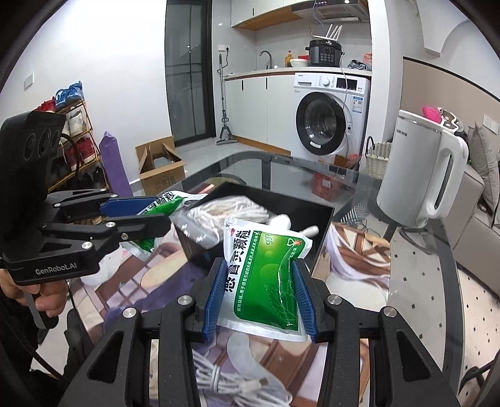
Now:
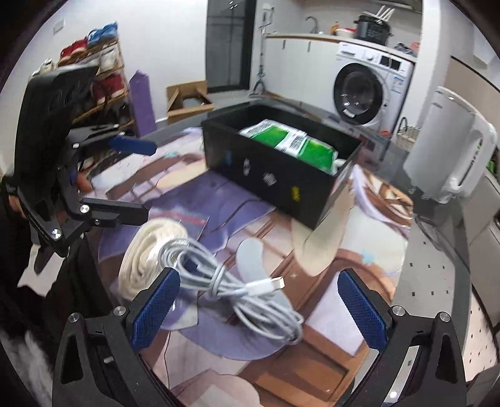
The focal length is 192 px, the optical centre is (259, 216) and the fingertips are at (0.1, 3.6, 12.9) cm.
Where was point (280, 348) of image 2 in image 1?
out of view
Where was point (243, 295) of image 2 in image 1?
[238, 393]
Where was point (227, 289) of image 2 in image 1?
[225, 387]
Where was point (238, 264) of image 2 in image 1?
[230, 358]
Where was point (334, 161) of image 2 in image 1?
[307, 246]
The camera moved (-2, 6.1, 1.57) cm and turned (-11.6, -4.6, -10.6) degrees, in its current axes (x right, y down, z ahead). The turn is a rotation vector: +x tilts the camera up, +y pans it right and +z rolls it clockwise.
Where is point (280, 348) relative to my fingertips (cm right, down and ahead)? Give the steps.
Same point in image 1: out of view, so can't triangulate
Depth by eye ≈ 12.3 cm
Right of the camera ≈ 1.7 cm
Down from the camera ≈ 10.2 cm
From the fingertips = (right, down, depth) - fingertips = (1.7, 10.2, 12.3) - (0.1, 3.6, 12.9) = (1.6, 6.6, -0.6) cm
Between the fingers? no
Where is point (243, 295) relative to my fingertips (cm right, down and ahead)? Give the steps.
Same point in image 1: (238, 393)
Lens distortion: too large to triangulate
Depth by eye ≈ 11.5 cm
Right of the camera ≈ -1.0 cm
Down from the camera ≈ 5.0 cm
From the fingertips = (right, down, depth) - fingertips = (-1.0, 5.0, 11.5) - (0.1, 3.6, 12.9) = (-1.1, 1.4, -1.4) cm
Between the fingers? yes
